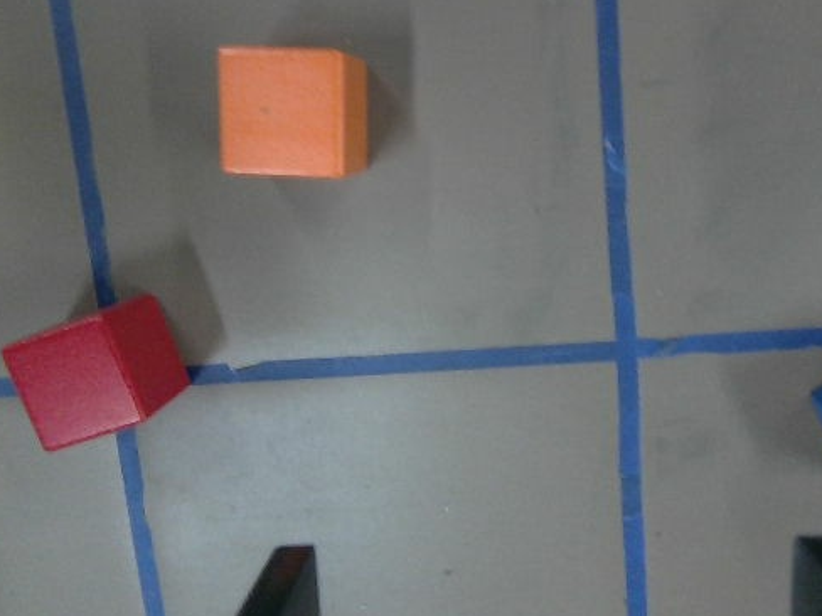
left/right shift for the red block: 18.1cm to the left
